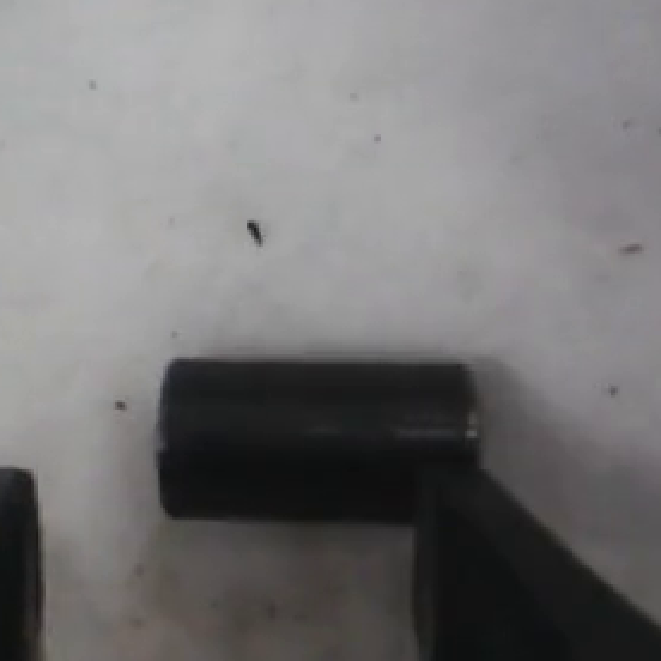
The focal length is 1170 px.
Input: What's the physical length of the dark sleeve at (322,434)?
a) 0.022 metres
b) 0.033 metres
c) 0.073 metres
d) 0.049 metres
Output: b
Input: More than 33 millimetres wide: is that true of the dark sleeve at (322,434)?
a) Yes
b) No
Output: b
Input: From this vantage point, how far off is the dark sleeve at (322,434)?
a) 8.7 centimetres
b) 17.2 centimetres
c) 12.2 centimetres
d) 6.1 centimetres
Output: c
